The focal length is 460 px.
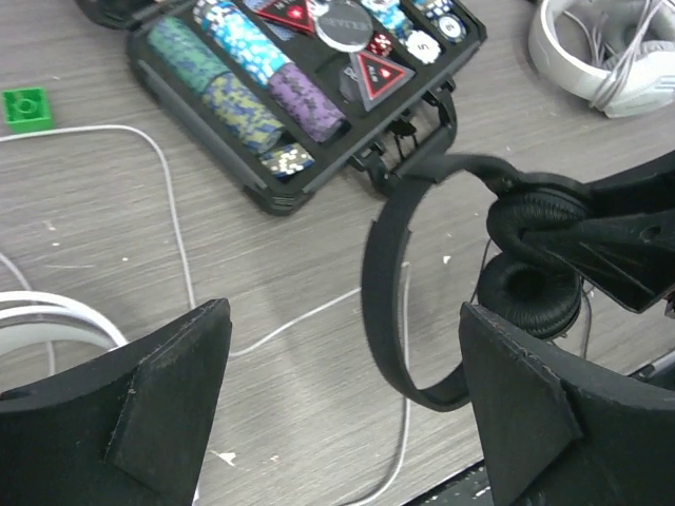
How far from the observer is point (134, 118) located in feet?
1.427

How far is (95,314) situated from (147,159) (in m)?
0.159

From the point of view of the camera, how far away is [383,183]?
45.1 centimetres

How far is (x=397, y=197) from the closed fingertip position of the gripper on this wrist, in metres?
0.097

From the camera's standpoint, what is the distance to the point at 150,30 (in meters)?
0.399

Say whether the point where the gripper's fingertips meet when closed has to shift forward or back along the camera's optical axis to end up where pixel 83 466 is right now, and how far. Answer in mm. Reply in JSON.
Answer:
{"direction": "back", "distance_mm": 81}

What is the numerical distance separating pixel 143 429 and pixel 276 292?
1.101 ft

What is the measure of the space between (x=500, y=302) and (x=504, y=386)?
8.75 inches

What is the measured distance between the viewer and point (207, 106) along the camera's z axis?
15.76 inches

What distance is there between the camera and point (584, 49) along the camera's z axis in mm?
613

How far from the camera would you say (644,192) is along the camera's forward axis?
24.4 cm

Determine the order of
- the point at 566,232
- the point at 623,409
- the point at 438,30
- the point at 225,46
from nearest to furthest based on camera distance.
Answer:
the point at 623,409
the point at 566,232
the point at 225,46
the point at 438,30

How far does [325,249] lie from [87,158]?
230 millimetres

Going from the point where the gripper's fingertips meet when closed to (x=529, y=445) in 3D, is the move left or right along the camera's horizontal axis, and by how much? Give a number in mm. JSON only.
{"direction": "right", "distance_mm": 37}

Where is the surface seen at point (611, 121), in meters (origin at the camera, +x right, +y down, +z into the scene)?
(0.366, -0.176, 0.595)

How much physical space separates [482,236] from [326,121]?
0.214 meters

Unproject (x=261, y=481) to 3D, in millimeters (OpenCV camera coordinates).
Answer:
(-63, 189, 375)

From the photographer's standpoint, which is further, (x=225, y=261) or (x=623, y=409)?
(x=225, y=261)

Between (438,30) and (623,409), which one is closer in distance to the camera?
(623,409)

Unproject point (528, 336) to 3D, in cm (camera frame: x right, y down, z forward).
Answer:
(4.6, 2.0, 10.8)

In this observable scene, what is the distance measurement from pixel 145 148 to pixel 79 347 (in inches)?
7.31

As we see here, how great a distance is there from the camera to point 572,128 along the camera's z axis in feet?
1.882

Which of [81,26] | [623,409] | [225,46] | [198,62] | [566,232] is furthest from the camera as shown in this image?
[81,26]

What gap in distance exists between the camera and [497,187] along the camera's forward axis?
26.7cm

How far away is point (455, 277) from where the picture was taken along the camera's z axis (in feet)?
1.550

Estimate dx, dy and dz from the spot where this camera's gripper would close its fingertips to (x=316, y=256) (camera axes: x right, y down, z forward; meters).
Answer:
(-0.022, -0.015, 0.292)

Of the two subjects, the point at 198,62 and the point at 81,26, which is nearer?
the point at 198,62
